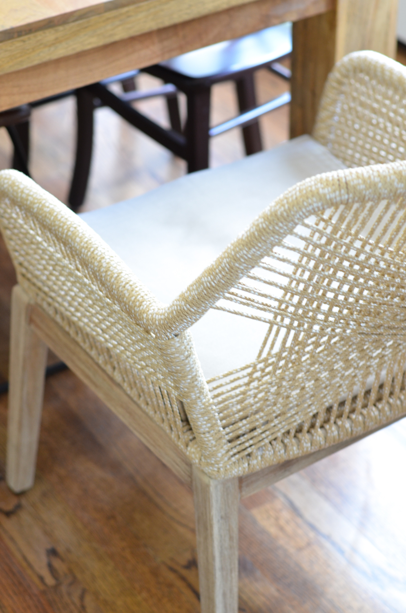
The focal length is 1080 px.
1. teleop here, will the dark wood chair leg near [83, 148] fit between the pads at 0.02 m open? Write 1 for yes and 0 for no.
0
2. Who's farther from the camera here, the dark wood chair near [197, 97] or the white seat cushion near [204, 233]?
The dark wood chair
